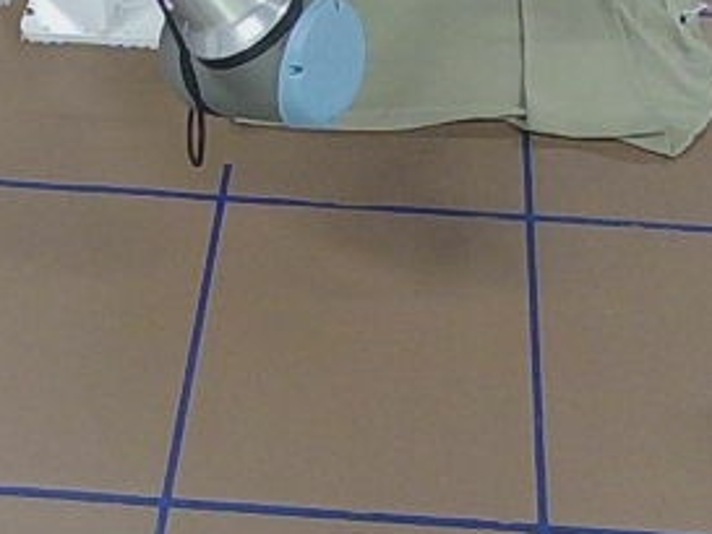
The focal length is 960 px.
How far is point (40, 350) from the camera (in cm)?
112.4
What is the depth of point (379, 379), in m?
1.11
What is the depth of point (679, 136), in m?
1.30
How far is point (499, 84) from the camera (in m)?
1.37
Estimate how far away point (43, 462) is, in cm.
104.6
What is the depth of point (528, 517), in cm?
101.3
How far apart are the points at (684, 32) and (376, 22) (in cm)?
45.7
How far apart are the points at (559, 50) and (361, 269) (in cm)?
48.1
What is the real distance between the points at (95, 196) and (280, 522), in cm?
50.1
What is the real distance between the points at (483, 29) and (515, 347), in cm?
53.9
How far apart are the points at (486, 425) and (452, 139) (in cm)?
41.7
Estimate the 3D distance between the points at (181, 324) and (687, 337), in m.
0.60
